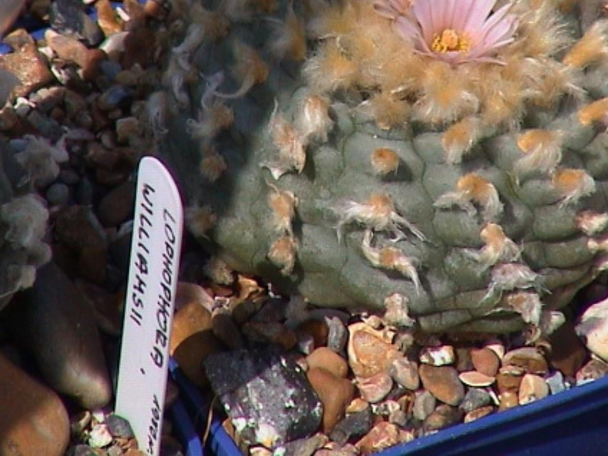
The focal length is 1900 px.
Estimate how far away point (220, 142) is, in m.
0.36
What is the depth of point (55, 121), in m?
0.41
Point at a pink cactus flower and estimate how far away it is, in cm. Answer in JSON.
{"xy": [443, 2], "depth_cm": 34.6}
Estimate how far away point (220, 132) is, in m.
0.36
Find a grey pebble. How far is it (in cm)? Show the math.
Position in the image: (63, 337)
Endpoints: (38, 271), (96, 407)
Size in pixels = √((96 - 38)² + (407 - 271)²) = 148 px
Physical size ≈ 2.8 cm
Distance from the camera = focal length × physical size / size in pixels = 1900 × 2.8 / 148 = 35.9 cm
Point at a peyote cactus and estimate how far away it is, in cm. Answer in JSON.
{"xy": [403, 116], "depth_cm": 33.8}
